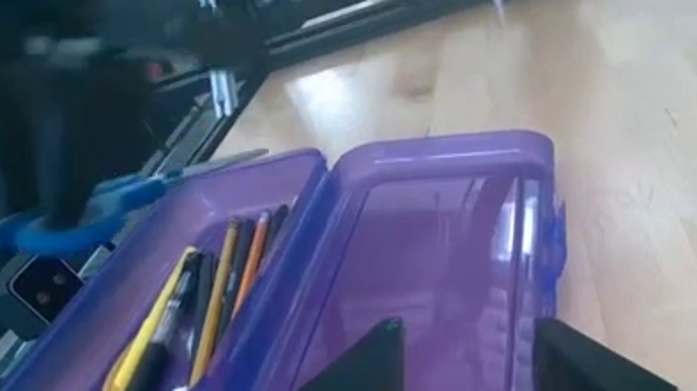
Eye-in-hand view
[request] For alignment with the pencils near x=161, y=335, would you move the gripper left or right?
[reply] left
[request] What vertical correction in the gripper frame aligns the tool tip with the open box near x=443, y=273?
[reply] down by 59mm
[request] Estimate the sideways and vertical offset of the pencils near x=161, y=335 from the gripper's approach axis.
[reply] left by 157mm; down by 100mm
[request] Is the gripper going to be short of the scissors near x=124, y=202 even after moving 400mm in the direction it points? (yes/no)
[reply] no
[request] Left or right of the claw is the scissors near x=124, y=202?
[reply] left
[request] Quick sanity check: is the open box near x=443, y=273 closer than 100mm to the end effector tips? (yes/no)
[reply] no
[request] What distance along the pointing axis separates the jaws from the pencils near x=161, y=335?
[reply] about 190mm
